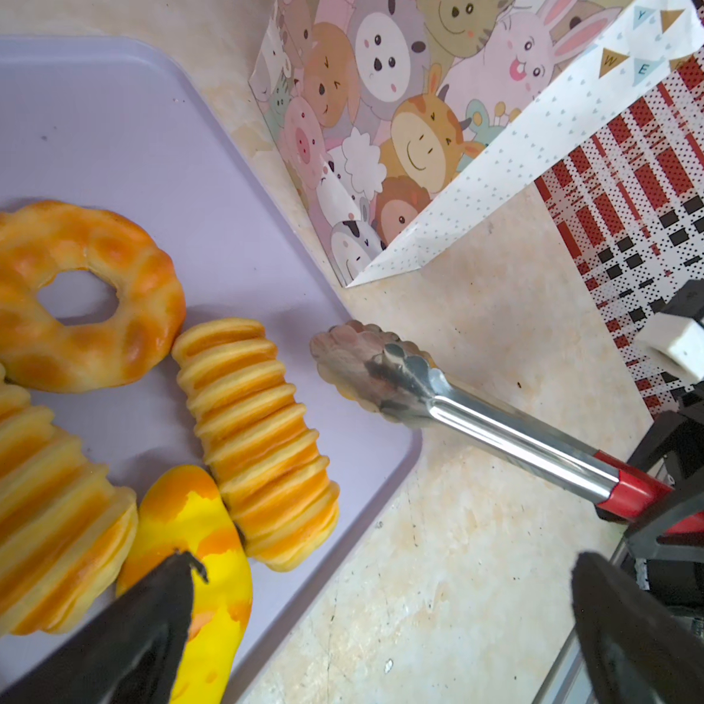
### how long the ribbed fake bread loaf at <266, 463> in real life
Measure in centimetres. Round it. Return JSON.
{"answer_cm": 14}

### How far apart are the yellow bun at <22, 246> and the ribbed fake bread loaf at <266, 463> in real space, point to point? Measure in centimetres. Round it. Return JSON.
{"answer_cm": 16}

